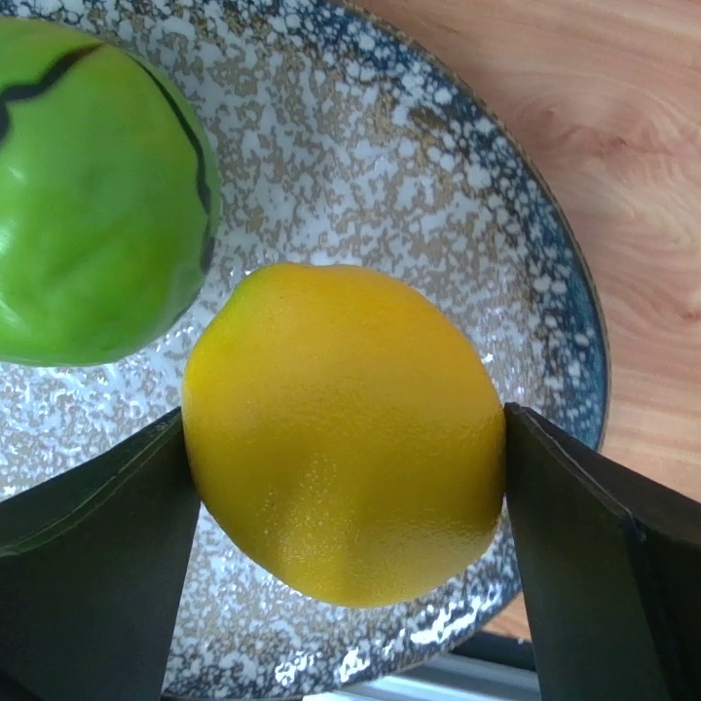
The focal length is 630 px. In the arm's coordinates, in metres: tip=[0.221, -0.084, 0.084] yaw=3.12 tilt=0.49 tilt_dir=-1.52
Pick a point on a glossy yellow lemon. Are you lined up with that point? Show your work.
Glossy yellow lemon: at (342, 424)
Where the gripper would land: (347, 420)
Error right in the image ≈ 0.001 m
Error up in the image ≈ 0.016 m
Image right, in the arm's axes = (cos(yaw), sin(yaw)) = (cos(3.12), sin(3.12)) = (-1.000, 0.022)
Image up, in the arm's axes = (-sin(yaw), cos(yaw)) = (-0.022, -1.000)
Move = error right * image right + error up * image up = 0.001 * (-1.000, 0.022) + 0.016 * (-0.022, -1.000) = (-0.001, -0.016) m
Target = tip + move = (0.221, -0.084) + (-0.001, -0.016) = (0.220, -0.100) m
Distance to move = sqrt((-0.001)^2 + (-0.016)^2) = 0.016 m
Lined up (within 0.02 m)? 0.016 < 0.02, so yes
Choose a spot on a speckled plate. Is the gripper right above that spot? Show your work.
Speckled plate: at (423, 175)
Where the gripper would land: (347, 420)
Error right in the image ≈ 0.020 m
Error up in the image ≈ 0.049 m
Image right, in the arm's axes = (cos(yaw), sin(yaw)) = (cos(3.12), sin(3.12)) = (-1.000, 0.022)
Image up, in the arm's axes = (-sin(yaw), cos(yaw)) = (-0.022, -1.000)
Move = error right * image right + error up * image up = 0.020 * (-1.000, 0.022) + 0.049 * (-0.022, -1.000) = (-0.021, -0.049) m
Target = tip + move = (0.221, -0.084) + (-0.021, -0.049) = (0.200, -0.133) m
Distance to move = sqrt((-0.021)^2 + (-0.049)^2) = 0.053 m
Lined up (within 0.02 m)? 0.053 >= 0.02, so no
